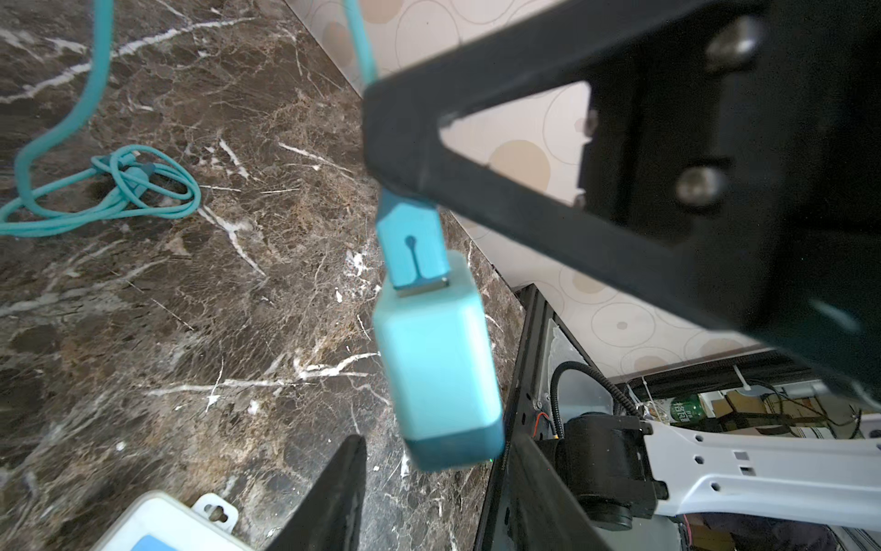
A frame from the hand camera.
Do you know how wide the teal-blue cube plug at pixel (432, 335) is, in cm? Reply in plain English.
The physical width of the teal-blue cube plug at pixel (432, 335) comes out to 2.5cm.
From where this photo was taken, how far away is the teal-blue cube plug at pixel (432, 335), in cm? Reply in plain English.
The teal-blue cube plug at pixel (432, 335) sits 6.9cm from the camera.
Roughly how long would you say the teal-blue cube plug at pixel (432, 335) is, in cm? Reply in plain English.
At its longest, the teal-blue cube plug at pixel (432, 335) measures roughly 4.4cm.
